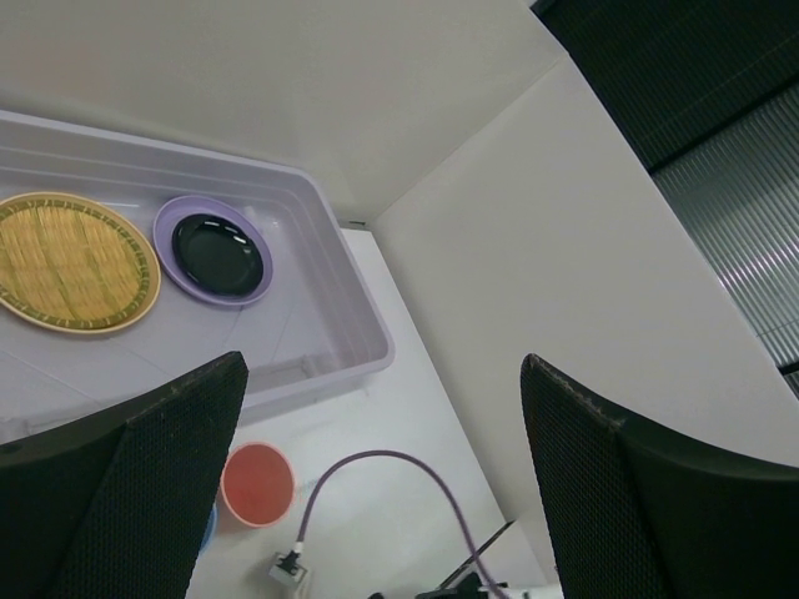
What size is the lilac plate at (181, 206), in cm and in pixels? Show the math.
Real span ≈ 19.9 cm
Edges: (164, 204), (259, 299)
Apparent span = √((259 − 164)² + (299 − 204)²) = 134 px
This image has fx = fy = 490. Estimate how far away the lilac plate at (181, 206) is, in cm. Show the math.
Depth = focal length × real span ÷ apparent span = 490 × 19.9 ÷ 134 = 72.8 cm
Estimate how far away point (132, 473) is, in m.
0.087
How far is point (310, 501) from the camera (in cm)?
68.7
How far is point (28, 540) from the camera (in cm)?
6.3
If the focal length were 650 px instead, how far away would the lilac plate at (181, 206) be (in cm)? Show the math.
Depth = focal length × real span ÷ apparent span = 650 × 19.9 ÷ 134 = 96.5 cm
